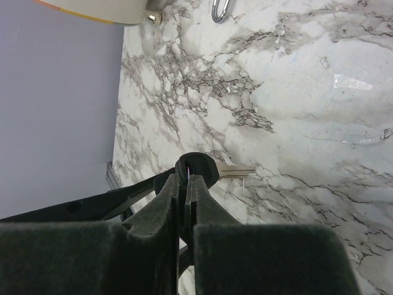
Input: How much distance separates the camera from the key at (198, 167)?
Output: 6.6 in.
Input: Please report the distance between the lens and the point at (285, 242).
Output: 1.3 in.
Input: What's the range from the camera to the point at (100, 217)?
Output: 6.6 in.
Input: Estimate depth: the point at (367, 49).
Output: 7.3 in.
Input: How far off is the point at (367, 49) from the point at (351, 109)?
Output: 1.8 in.
